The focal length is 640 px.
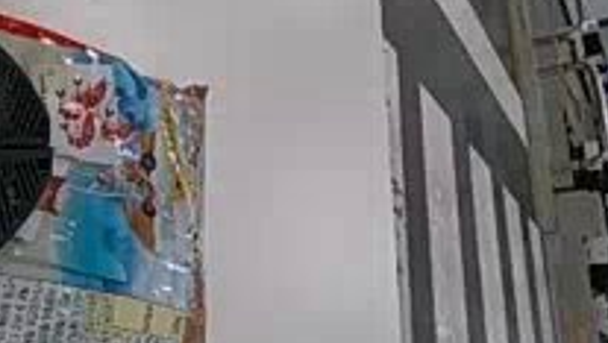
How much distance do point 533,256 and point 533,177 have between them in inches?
37.76

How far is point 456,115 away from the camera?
4.150m

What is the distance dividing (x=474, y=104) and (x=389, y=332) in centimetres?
427.9

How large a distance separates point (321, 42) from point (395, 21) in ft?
9.455

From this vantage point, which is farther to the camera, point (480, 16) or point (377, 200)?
point (480, 16)

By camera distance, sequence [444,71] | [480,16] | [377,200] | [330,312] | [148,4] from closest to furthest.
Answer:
[148,4]
[330,312]
[377,200]
[444,71]
[480,16]

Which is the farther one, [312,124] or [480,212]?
[480,212]

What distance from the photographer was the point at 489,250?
168.49 inches

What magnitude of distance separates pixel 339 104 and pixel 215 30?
0.175 metres

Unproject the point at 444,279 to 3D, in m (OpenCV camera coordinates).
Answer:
(0.695, 0.542, 3.297)

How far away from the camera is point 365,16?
62.3 cm

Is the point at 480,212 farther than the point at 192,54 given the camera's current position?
Yes

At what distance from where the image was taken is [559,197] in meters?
6.417

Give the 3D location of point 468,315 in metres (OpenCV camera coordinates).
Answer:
(0.881, 0.779, 3.593)

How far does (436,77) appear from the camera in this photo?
3820 millimetres

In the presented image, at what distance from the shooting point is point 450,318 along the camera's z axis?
3288 millimetres

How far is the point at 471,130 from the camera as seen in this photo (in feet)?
14.480

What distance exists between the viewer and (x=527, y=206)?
5.910 meters

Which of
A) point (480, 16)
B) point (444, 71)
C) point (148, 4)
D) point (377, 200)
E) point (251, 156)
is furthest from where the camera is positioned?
point (480, 16)

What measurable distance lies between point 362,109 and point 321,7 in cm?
10.0

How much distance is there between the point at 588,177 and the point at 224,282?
7225mm

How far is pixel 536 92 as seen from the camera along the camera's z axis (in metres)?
6.758

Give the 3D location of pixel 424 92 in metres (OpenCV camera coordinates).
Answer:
(0.648, -0.438, 3.550)
